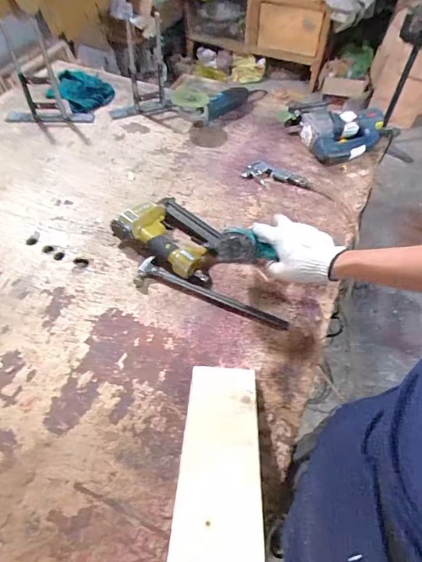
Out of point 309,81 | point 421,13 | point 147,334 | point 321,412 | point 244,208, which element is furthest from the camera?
point 309,81

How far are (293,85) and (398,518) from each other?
2.756m

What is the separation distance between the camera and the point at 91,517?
494 mm

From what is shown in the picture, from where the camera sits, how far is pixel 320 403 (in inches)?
51.99

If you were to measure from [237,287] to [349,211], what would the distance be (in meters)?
0.331

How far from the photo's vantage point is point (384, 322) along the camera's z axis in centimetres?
149.3

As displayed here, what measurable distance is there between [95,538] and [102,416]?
155 mm

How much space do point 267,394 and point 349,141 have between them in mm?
672

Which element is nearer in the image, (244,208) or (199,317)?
(199,317)

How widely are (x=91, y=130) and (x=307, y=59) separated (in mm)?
1770

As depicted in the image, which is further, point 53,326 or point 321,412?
point 321,412

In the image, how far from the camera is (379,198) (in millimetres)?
1811

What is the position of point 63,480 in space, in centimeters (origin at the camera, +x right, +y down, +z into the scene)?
(-20.2, 27.4, 51.8)

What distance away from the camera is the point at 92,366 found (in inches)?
24.49

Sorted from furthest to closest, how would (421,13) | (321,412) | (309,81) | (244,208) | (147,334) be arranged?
(309,81) > (421,13) > (321,412) > (244,208) > (147,334)

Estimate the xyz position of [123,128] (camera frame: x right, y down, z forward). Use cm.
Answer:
(-24.1, -42.3, 104.2)

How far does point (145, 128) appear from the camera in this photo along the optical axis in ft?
3.421

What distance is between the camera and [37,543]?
1.558 ft

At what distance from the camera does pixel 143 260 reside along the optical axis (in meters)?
0.762

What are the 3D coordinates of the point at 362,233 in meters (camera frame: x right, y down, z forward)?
(0.687, -0.215, 1.713)

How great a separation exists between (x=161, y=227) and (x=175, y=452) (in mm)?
425

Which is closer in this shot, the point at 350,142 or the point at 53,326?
the point at 53,326

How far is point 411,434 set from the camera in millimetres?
289
